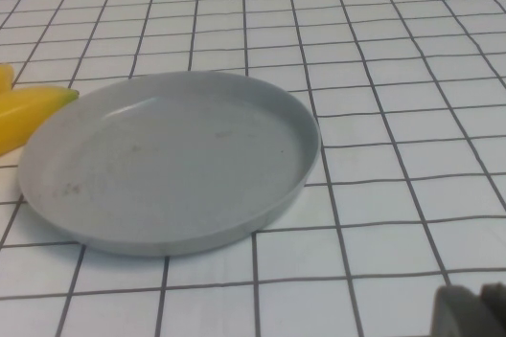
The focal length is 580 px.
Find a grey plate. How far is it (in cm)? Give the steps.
Position in the image: (169, 157)
Endpoints: (17, 169), (318, 159)
Span in pixels = √((318 - 17)² + (169 - 159)²) = 301 px
True span ≈ 18.8 cm
Distance = focal length × true span / span in pixels = 580 × 18.8 / 301 = 36.2 cm
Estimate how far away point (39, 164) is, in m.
0.381
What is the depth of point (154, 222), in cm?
34.2
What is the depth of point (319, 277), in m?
0.304
